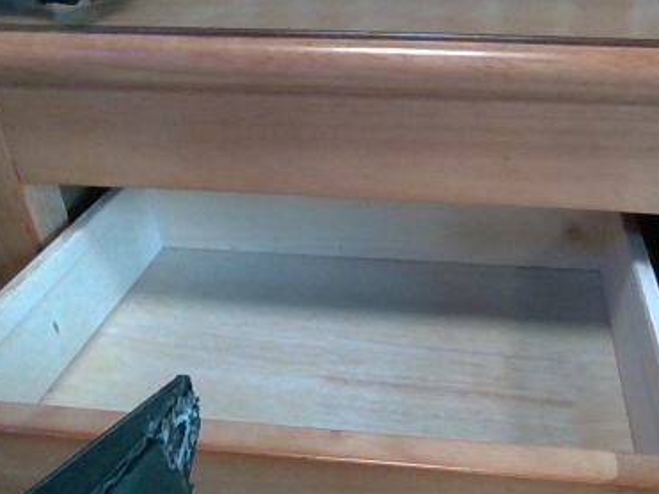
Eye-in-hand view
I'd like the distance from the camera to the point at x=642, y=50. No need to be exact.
30cm
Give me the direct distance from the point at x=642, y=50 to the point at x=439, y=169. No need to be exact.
11cm
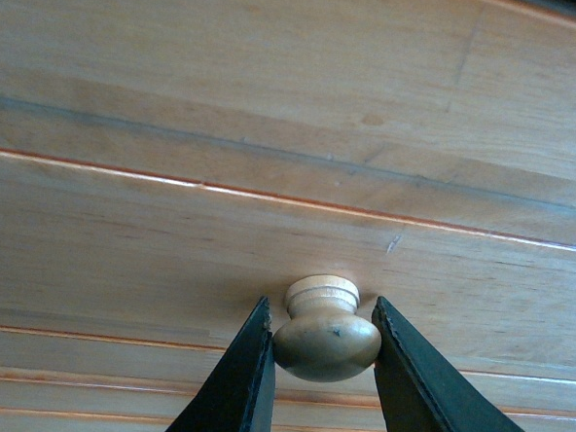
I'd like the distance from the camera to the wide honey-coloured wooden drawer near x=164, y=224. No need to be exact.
8cm
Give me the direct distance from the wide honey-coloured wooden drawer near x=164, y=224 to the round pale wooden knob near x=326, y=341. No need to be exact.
4cm
